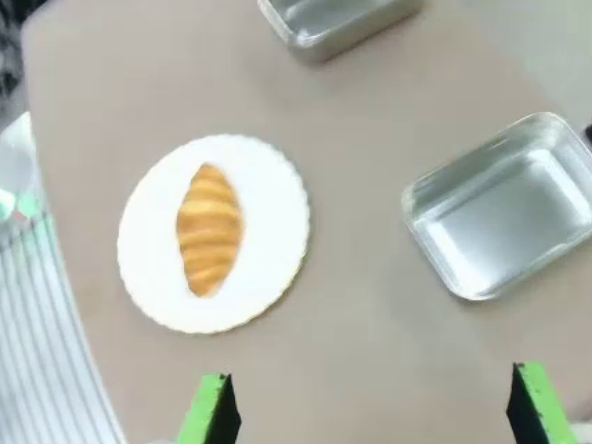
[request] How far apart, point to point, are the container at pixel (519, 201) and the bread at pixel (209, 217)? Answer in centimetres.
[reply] Around 31.3cm
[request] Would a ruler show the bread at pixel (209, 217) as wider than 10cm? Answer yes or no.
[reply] No
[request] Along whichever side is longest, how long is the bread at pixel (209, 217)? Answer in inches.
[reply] Around 4.8in
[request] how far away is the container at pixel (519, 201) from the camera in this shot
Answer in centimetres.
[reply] Around 48.6cm
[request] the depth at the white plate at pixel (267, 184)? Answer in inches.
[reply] Around 20.8in
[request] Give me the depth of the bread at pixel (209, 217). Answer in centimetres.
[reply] Around 48.5cm
